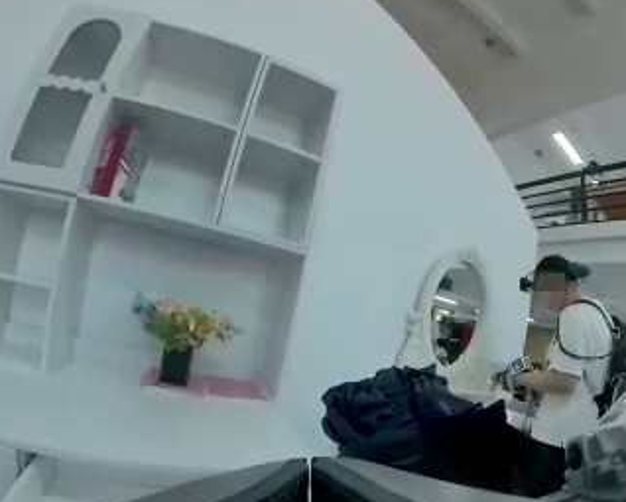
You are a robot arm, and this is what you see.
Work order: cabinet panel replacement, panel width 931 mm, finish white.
How far does the small flower pot near column 180, row 341 lie from the point of view of this shot? Answer: Close to 772 mm.
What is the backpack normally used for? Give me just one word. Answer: Carrying
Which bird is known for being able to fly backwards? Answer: The hummingbird
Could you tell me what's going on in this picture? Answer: A white shelving unit and desk with a vase of flowers stand against a wall, with a dark heap of fabric in front and a person wearing head-mounted gear near a mirror on the right.
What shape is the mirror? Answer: The mirror is oval.
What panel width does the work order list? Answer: The listed panel width is 931 mm.
